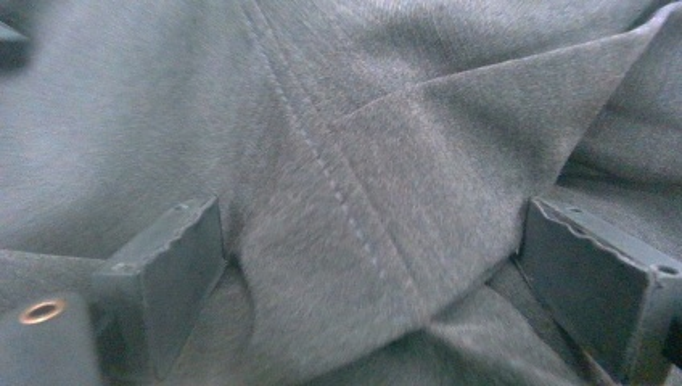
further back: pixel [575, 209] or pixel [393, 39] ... pixel [393, 39]
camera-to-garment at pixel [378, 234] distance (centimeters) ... 9
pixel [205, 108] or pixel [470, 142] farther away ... pixel [205, 108]
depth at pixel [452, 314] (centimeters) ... 9
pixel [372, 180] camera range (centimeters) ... 9
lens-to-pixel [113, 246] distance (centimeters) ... 10
